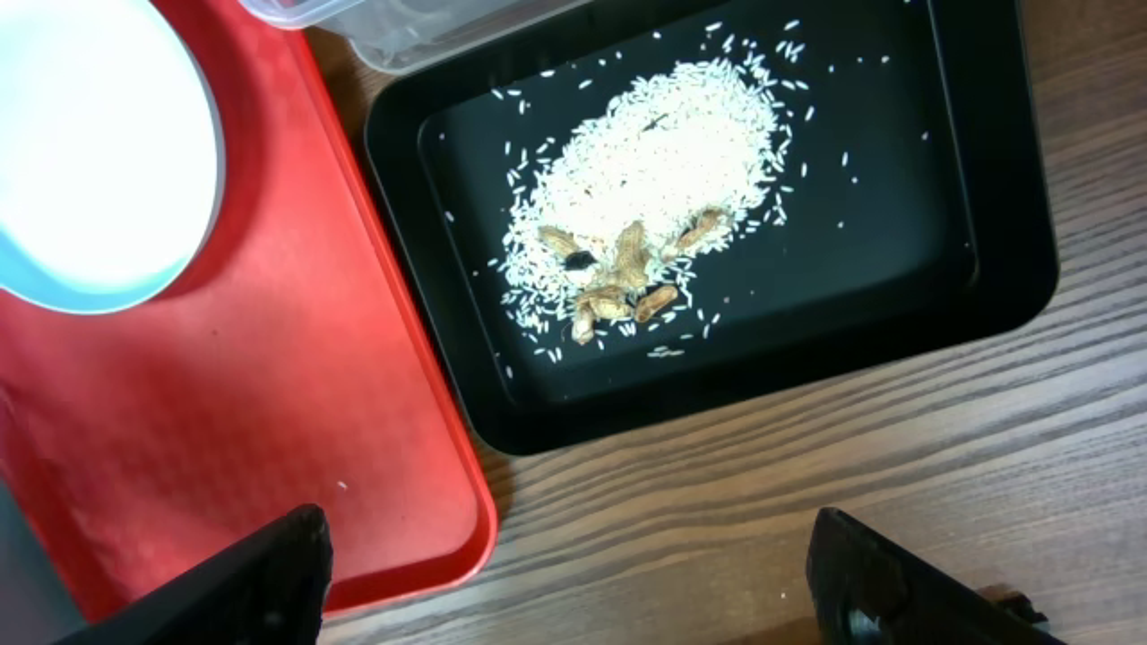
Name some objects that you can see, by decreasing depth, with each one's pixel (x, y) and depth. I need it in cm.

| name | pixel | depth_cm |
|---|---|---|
| red plastic tray | [293, 364] | 33.4 |
| white bowl | [112, 162] | 31.6 |
| white rice pile | [694, 138] | 27.9 |
| black baking tray | [920, 223] | 27.8 |

